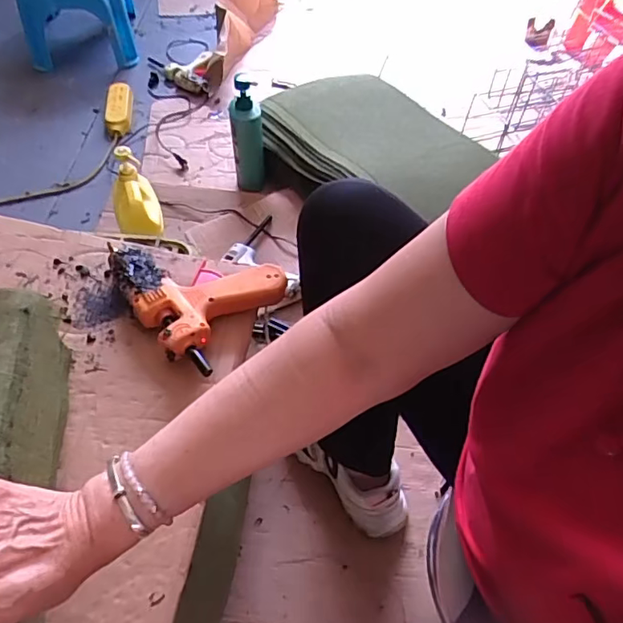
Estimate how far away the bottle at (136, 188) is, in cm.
91.1
